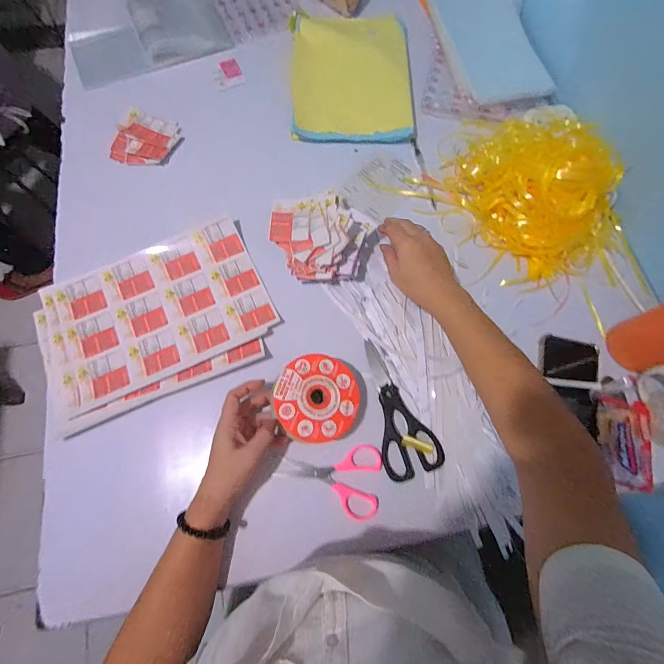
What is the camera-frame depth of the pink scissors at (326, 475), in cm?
43.9
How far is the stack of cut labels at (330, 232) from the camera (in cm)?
51.6
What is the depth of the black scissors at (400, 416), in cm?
46.0
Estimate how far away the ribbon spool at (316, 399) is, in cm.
43.4
